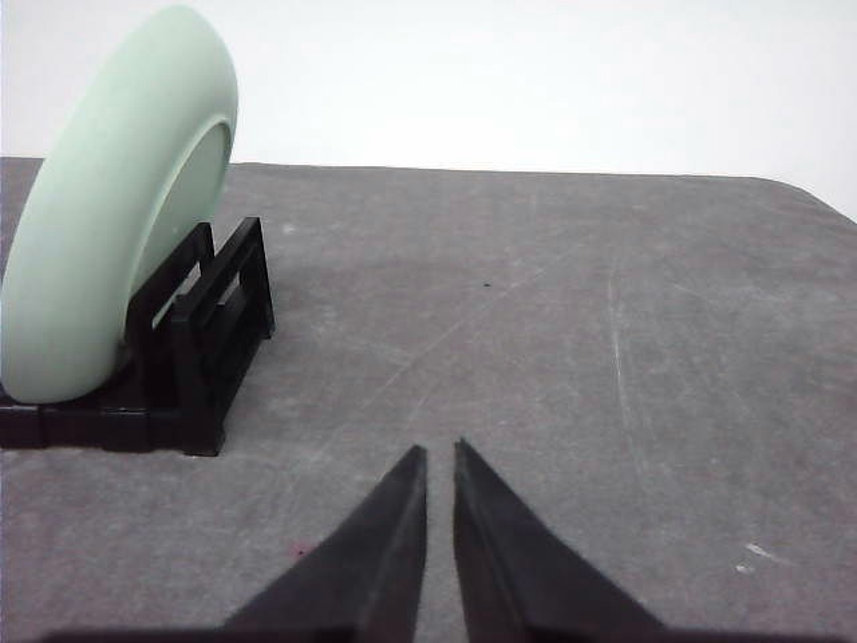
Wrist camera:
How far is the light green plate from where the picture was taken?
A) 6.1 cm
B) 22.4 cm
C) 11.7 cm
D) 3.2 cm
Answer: B
